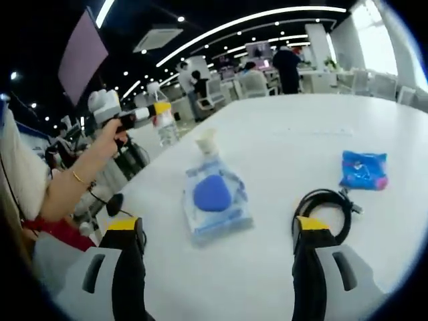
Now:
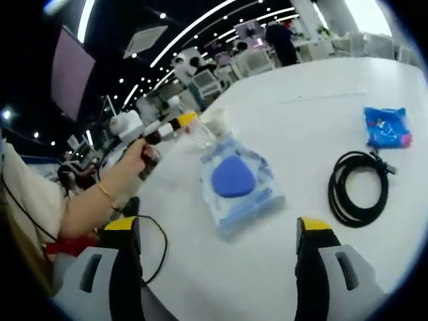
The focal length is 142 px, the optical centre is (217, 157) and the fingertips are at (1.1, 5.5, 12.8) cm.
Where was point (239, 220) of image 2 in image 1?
[211, 233]
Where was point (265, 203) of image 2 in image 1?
[236, 222]
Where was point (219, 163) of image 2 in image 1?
[203, 179]
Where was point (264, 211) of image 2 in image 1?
[233, 228]
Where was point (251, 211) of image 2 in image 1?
[223, 226]
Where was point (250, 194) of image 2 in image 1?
[224, 212]
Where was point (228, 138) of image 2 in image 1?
[214, 158]
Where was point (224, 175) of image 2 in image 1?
[205, 191]
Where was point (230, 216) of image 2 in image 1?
[204, 227]
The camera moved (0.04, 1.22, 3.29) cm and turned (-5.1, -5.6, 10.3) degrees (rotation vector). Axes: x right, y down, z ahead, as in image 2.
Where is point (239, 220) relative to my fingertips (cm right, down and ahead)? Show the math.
Match in image 1: (211, 233)
Lens distortion: small
Without the rotation = (211, 233) rotated by (5.1, 5.6, -10.3) degrees = (237, 216)
Parallax in y = 216 - 220 = -4 px, too small to triangulate
Depth ~ 17.9 cm
Right of the camera ~ 3.1 cm
Down from the camera ~ 8.7 cm
Offset = (right, down, depth) - fingertips = (3.1, 8.7, 17.9) - (1.1, 5.5, 12.8) = (2.0, 3.2, 5.1) cm
Between the fingers? no
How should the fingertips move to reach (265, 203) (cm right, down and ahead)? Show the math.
Match in image 1: (236, 222)
Lens distortion: small
Without the rotation = (236, 222) rotated by (5.1, 5.6, -10.3) degrees = (260, 203)
Parallax in x = 260 - 265 = -5 px, too small to triangulate
Depth ~ 17.3 cm
Right of the camera ~ 6.4 cm
Down from the camera ~ 6.1 cm
Offset = (right, down, depth) - fingertips = (6.4, 6.1, 17.3) - (1.1, 5.5, 12.8) = (5.3, 0.6, 4.5) cm
Between the fingers? no
